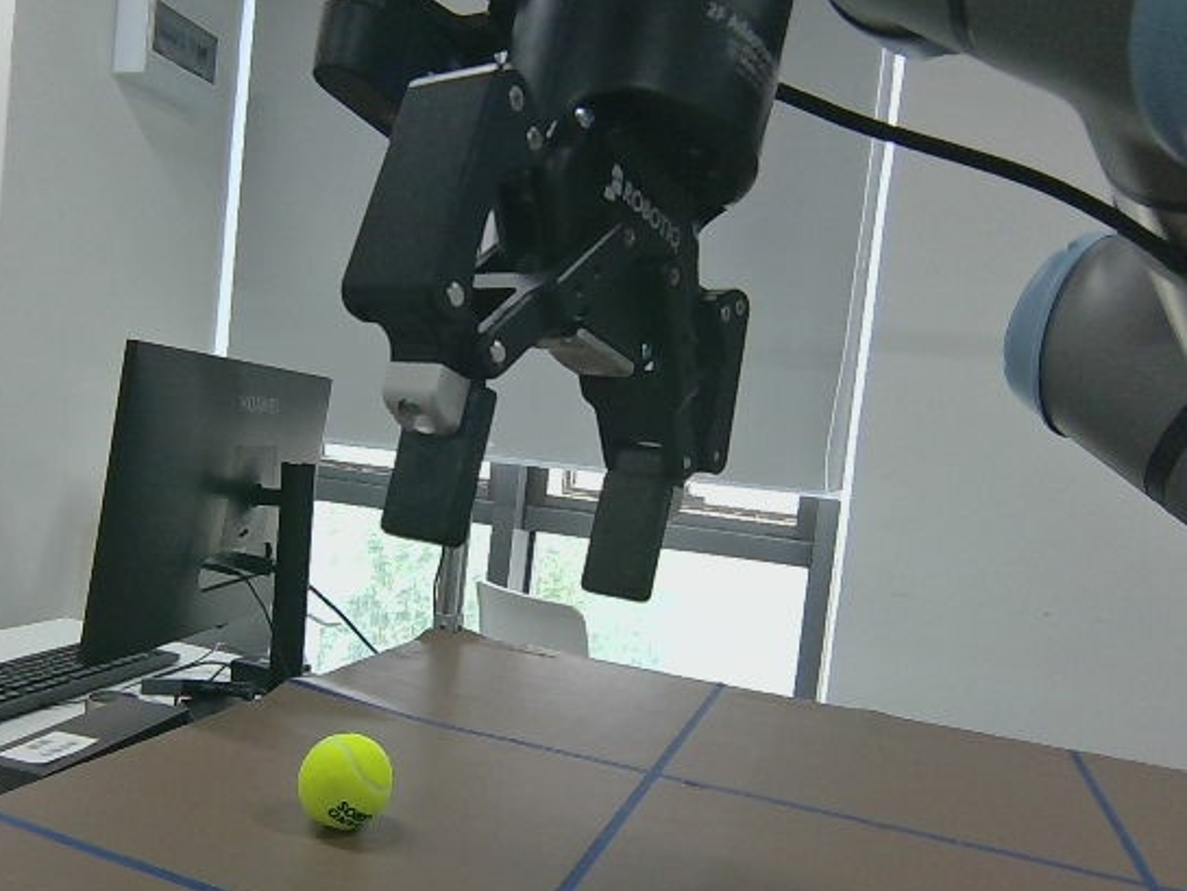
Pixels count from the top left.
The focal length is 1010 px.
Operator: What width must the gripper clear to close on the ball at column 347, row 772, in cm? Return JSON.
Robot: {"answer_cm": 6.6}
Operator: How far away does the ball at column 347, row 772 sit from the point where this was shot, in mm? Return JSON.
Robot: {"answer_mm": 723}
